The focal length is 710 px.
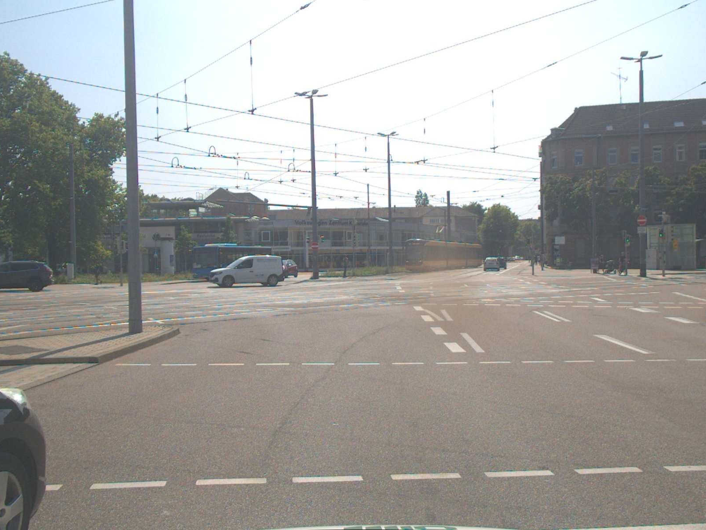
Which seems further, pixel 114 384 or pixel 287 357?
pixel 287 357

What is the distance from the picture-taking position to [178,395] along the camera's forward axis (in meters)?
8.24

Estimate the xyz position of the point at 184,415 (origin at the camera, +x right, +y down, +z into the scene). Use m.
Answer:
(-1.70, 1.45, 7.21)

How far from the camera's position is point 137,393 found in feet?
27.3

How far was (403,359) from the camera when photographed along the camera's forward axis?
11542mm

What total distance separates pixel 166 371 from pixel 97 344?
8.69ft

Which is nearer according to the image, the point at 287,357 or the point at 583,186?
the point at 287,357

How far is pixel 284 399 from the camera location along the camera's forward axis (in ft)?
26.0

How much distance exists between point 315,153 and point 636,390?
158ft

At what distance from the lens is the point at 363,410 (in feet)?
24.3

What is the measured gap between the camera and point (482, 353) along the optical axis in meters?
12.3

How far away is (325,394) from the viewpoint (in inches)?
329

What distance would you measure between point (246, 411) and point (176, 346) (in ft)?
19.8

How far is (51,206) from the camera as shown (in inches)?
2720

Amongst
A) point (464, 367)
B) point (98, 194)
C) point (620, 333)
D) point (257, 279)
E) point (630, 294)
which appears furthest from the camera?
point (98, 194)

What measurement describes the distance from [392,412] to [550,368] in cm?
427

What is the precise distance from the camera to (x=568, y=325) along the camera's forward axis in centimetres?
1692

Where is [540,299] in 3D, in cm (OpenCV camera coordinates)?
(667, 118, 2530)

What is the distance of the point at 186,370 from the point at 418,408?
13.1 feet

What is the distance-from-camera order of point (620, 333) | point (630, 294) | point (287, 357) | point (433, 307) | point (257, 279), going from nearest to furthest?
point (287, 357) < point (620, 333) < point (433, 307) < point (630, 294) < point (257, 279)

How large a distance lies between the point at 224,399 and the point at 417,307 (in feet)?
48.0

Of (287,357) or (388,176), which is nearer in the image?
(287,357)

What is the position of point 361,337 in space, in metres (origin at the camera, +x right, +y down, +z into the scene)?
(0.17, 1.42, 14.65)
